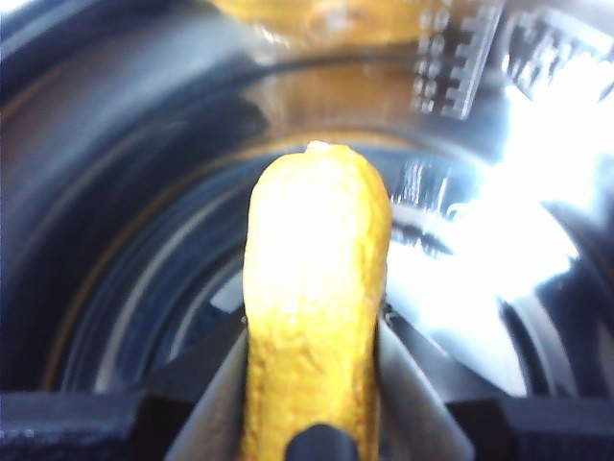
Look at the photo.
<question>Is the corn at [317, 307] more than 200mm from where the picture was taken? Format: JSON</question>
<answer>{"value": false}</answer>
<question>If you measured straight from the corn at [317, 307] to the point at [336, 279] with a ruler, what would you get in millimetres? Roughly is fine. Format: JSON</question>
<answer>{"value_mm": 8}</answer>
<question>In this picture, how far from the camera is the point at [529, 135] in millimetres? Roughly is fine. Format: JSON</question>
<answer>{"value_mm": 111}</answer>
